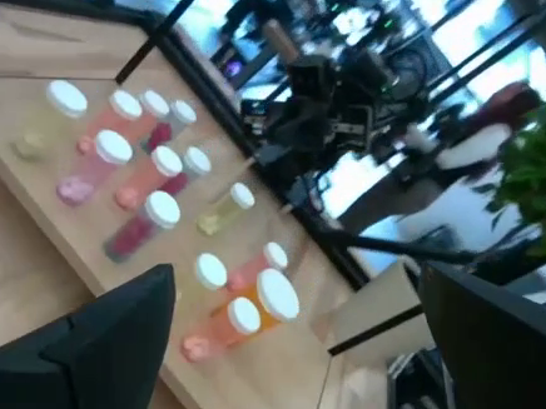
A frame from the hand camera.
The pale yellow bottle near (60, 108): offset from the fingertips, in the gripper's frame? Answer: left 14.4 cm / up 2.8 cm / forward 17.9 cm
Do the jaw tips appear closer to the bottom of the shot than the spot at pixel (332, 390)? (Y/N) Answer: N
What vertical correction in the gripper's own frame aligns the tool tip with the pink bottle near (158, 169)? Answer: down 2.2 cm
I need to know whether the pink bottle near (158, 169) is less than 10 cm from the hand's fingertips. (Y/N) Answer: N
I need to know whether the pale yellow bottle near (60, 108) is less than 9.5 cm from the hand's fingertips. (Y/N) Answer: N
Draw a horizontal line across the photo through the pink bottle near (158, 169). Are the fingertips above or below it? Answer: below
